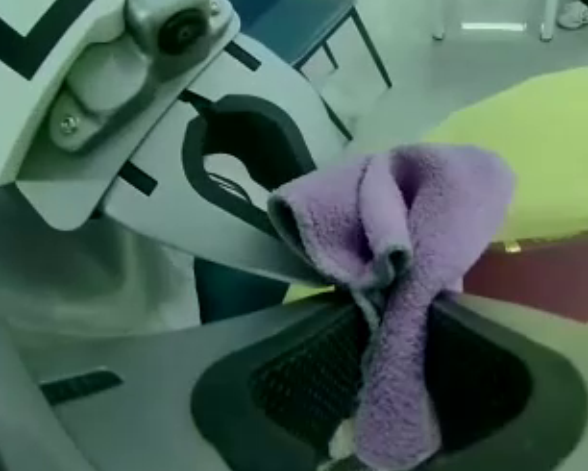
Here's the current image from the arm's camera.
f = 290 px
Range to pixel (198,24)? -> Approximately 0.086 m.
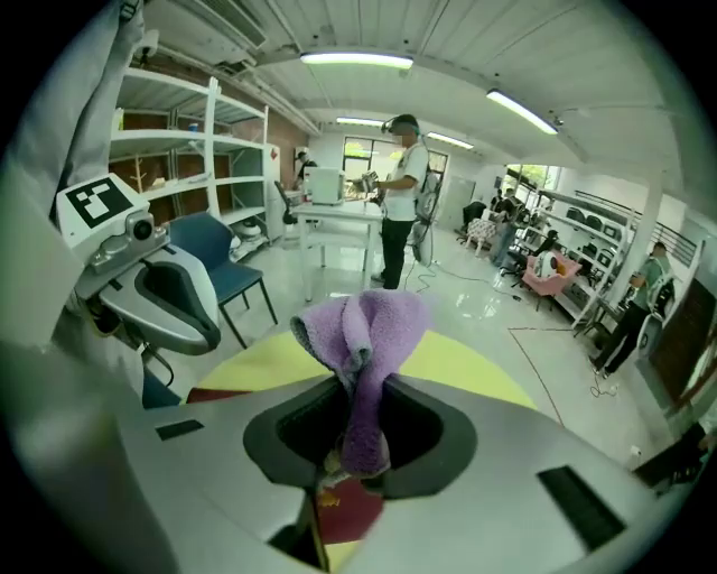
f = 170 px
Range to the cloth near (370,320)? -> Approximately 0.112 m.
